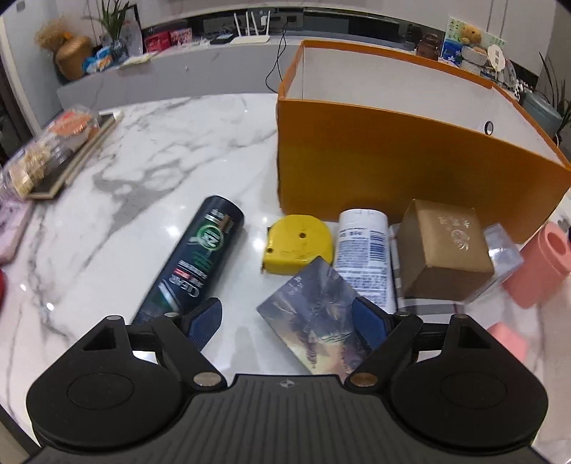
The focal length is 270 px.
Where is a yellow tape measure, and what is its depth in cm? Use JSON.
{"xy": [298, 245], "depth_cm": 20.3}
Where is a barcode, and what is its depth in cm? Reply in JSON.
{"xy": [378, 246], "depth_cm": 19.5}
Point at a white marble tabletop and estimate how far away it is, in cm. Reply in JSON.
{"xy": [143, 150], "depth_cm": 32.6}
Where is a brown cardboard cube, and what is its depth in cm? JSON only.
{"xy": [446, 250], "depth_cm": 14.4}
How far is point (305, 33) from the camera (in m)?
1.120
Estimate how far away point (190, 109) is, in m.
0.392
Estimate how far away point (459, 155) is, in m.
0.155
